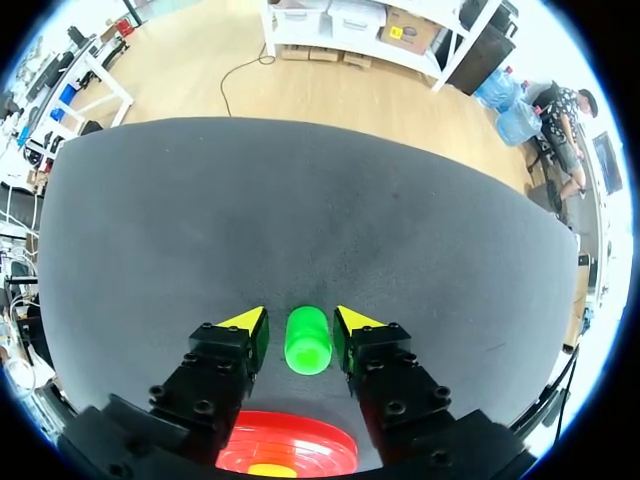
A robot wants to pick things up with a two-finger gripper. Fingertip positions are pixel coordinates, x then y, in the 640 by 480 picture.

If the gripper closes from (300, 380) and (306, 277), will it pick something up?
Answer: Yes

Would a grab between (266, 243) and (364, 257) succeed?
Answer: No

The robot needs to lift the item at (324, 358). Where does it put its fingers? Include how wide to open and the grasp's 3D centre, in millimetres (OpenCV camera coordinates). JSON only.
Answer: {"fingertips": [[269, 332], [345, 330]], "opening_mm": 46, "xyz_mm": [0, 59, 116]}

